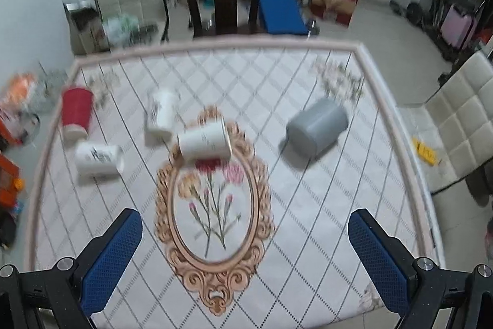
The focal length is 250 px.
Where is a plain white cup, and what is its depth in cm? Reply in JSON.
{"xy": [163, 100], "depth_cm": 46.8}
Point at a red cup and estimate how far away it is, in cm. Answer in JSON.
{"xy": [77, 98], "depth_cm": 46.4}
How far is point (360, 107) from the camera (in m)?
0.553
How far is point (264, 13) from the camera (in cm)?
153.5
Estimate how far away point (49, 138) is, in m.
0.486
